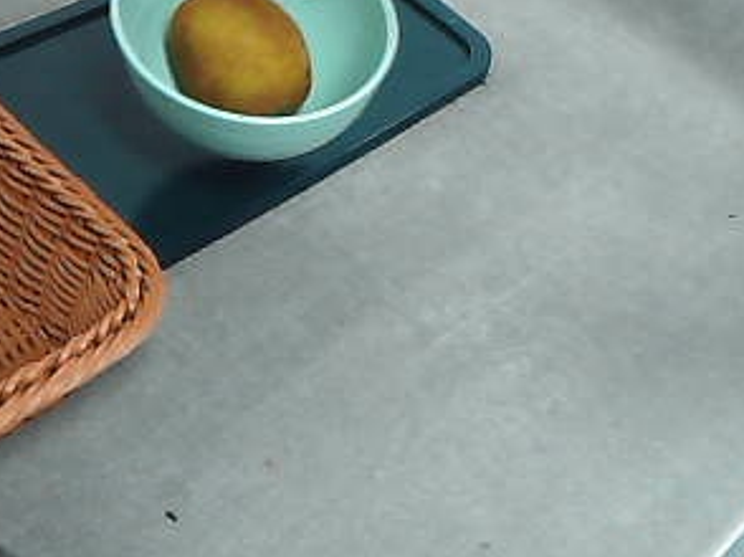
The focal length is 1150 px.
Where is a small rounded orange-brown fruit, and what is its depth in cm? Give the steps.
Position in the image: (239, 46)
Edges: (168, 48), (307, 48)
Span in the image = 307 - 168 = 139 px
Actual span ≈ 6.4 cm
Distance from the camera = focal length * actual span / span in the image = 1150 * 6.4 / 139 = 52.9 cm
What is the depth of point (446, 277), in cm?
53.4
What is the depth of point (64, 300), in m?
0.455
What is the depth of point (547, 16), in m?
0.668
